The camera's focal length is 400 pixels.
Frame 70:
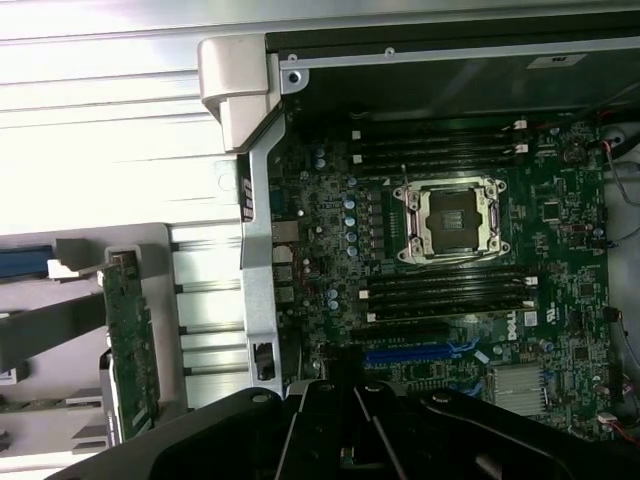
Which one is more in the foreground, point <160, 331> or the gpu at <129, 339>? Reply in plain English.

Pretty sure it's the gpu at <129, 339>.

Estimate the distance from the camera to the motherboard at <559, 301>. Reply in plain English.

14.0in or so.

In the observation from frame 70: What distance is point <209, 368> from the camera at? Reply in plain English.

Estimated at 14.7in.

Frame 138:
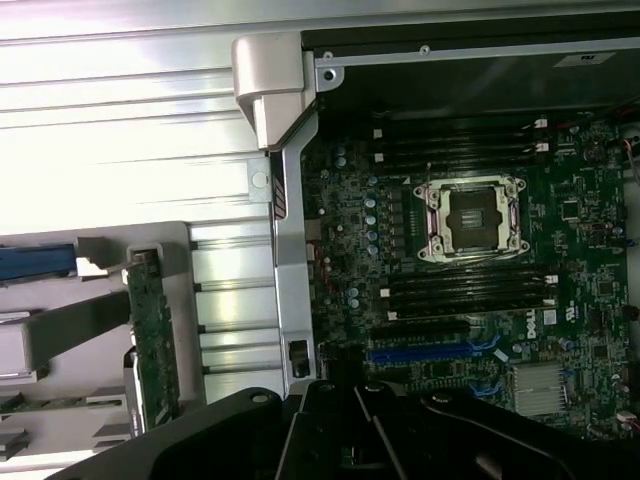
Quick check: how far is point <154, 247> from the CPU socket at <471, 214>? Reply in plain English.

Somewhere around 10.8in.

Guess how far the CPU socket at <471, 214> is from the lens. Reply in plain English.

Around 13.8in.

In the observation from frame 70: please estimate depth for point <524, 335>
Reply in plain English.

Roughly 14.1in.

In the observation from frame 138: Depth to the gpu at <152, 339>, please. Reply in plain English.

It's about 12.2in away.

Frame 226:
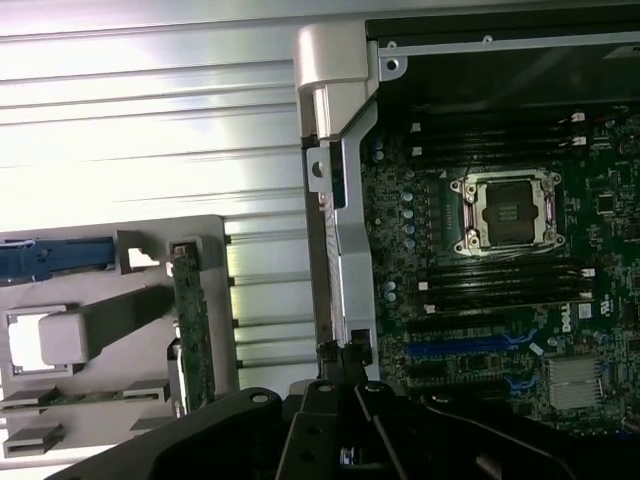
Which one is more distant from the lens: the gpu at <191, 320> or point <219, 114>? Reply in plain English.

Point <219, 114> sits farther back.

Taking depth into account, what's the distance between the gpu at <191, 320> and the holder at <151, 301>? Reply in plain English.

Looks like 2.3in.

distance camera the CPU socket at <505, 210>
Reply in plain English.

13.8in from the camera.

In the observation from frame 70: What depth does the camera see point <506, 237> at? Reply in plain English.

The depth is 13.9in.

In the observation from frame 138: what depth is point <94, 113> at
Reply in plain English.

The depth is 14.3in.

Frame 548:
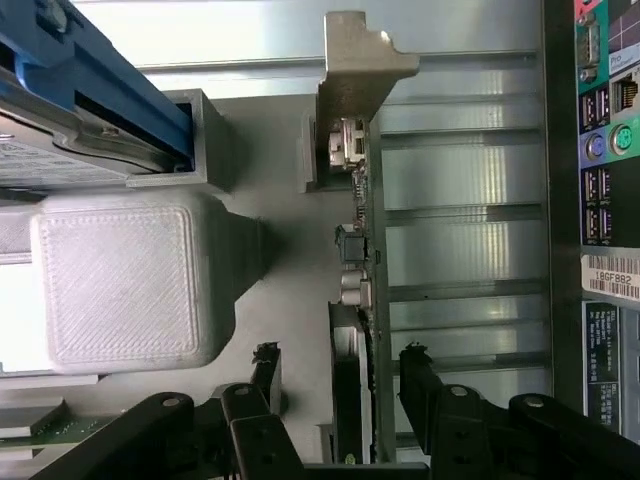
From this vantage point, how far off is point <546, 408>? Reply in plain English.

I'd estimate 3.8in.

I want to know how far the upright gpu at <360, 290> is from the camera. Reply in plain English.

5.0in or so.

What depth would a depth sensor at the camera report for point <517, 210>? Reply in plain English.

I'd estimate 8.0in.

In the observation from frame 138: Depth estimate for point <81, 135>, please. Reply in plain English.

It's roughly 14.4in from the lens.

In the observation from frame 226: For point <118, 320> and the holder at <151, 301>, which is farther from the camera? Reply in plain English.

The holder at <151, 301> is further away.

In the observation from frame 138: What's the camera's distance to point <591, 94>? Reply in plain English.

About 12.4in.

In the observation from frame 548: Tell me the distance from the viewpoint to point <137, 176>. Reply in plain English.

I'd estimate 6.2in.

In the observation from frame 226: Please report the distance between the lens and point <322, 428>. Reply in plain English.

3.4in from the camera.

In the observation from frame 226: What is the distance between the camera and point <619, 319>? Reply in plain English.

That's 14.1in.

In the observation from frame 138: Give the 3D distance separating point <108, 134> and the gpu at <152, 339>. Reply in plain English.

The distance is about 7.8in.

